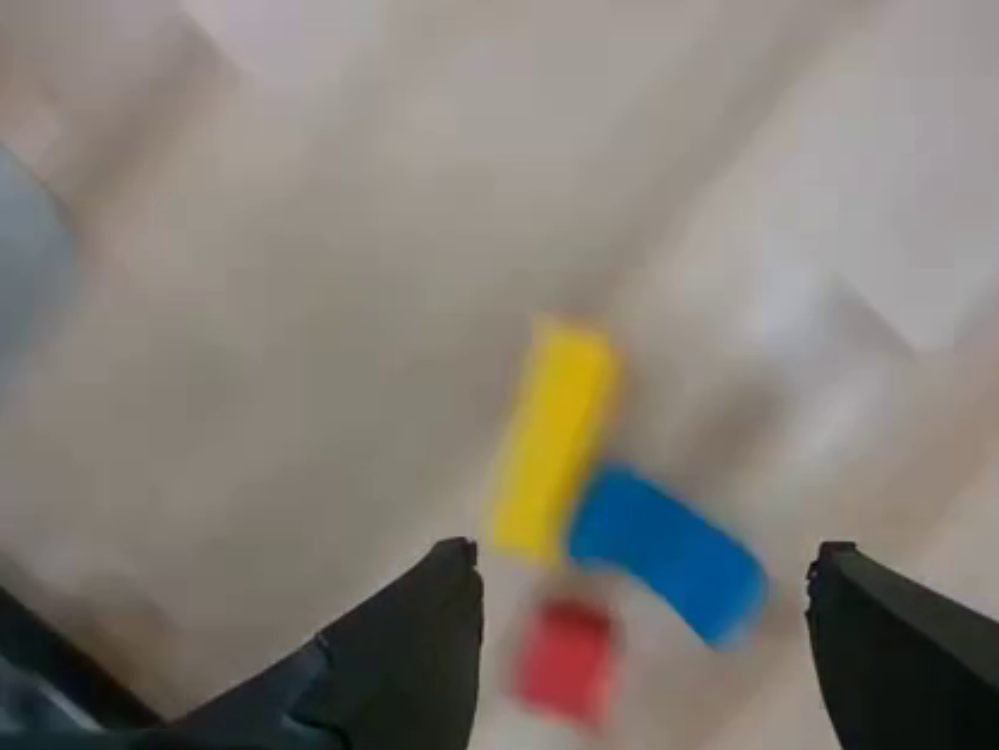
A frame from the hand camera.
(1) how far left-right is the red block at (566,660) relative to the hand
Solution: Left by 0.5 inches
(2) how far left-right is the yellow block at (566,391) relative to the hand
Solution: Left by 0.5 inches
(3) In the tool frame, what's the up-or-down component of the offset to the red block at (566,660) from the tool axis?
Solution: Down by 3.7 inches
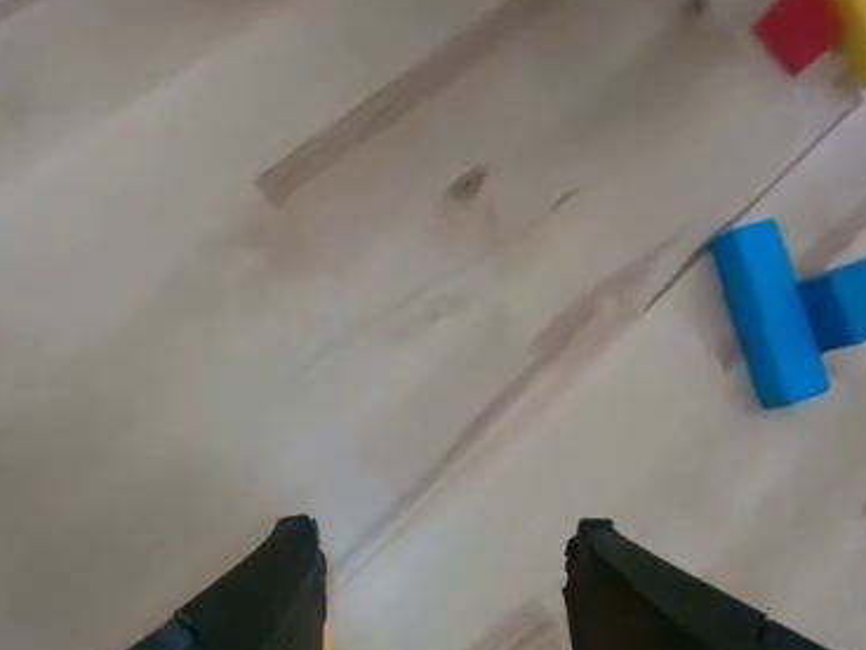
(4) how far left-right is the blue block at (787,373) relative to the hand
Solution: Right by 6.1 inches
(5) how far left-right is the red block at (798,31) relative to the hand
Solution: Right by 7.1 inches
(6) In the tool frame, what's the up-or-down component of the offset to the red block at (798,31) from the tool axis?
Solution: Up by 4.1 inches
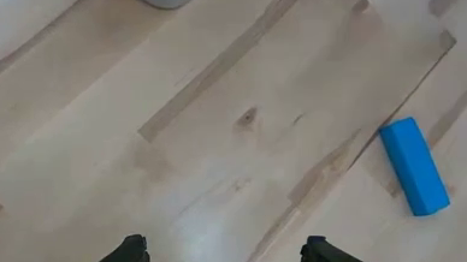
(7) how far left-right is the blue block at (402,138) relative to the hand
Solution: Right by 6.0 inches
